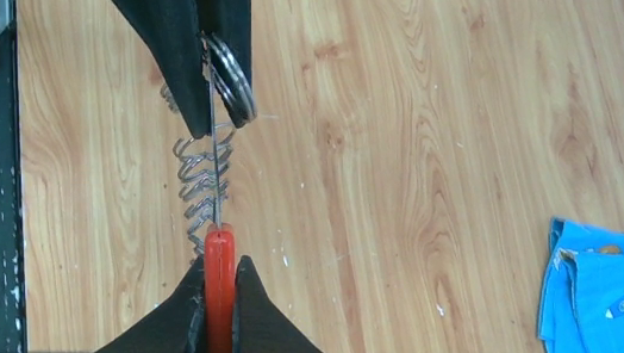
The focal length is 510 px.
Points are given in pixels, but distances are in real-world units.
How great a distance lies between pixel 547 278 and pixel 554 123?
0.560ft

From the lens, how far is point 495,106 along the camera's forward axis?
565mm

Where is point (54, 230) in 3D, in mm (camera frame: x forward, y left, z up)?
(382, 204, -43)

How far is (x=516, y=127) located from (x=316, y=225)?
25.2 cm

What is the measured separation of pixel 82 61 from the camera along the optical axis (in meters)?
0.42

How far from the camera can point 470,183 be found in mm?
530

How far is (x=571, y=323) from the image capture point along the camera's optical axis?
0.52 m

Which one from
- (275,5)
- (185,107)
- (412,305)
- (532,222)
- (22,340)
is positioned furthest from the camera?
(532,222)

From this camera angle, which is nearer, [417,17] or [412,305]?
[412,305]

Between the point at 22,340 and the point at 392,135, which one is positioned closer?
the point at 22,340

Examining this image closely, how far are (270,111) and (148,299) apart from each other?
20.0 cm

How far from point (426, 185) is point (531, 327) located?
0.17 metres

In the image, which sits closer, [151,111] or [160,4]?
[160,4]

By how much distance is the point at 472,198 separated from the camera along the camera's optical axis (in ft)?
1.72

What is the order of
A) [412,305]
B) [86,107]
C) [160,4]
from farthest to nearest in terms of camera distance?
[412,305]
[86,107]
[160,4]

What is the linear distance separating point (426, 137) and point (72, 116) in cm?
33.3

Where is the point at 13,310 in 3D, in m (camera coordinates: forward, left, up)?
(0.357, 0.225, -0.101)

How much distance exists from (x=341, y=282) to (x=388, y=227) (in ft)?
0.23

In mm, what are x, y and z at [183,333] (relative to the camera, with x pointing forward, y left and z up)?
(85, 22, -27)

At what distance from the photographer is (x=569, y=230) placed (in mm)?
532

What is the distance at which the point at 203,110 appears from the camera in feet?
0.42

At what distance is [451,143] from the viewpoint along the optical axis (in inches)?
21.02

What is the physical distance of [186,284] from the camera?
0.11m
